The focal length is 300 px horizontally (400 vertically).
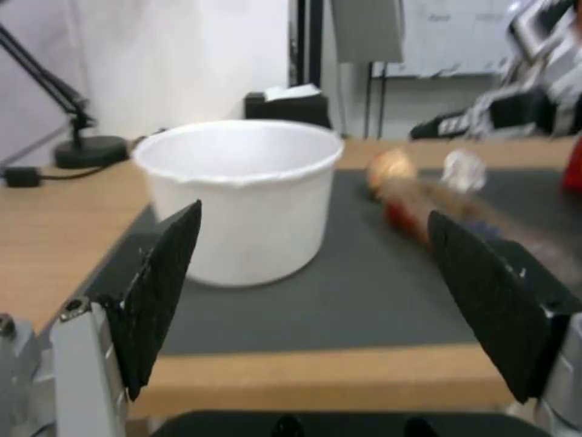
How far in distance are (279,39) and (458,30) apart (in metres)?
2.819

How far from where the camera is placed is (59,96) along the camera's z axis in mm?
598

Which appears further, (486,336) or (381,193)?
(381,193)

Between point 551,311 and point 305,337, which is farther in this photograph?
point 305,337

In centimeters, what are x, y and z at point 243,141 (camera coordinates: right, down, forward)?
(-7.0, -8.7, 43.7)

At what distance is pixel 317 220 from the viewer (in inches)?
12.25

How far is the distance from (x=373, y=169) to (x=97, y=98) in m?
0.778

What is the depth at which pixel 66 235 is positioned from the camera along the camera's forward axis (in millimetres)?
386

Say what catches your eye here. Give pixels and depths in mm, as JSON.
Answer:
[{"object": "crumpled white tissue", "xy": [464, 170], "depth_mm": 457}]

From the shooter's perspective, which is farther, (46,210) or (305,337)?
(46,210)

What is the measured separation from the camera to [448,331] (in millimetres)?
248

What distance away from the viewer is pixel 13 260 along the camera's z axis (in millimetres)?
340

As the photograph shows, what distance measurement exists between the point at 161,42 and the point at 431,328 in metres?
0.818

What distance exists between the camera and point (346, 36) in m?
1.932

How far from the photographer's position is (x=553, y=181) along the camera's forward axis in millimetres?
509

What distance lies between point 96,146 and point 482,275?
744 mm

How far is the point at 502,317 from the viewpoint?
0.280ft

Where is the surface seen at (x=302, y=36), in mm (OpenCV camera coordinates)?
(37, -444, 949)
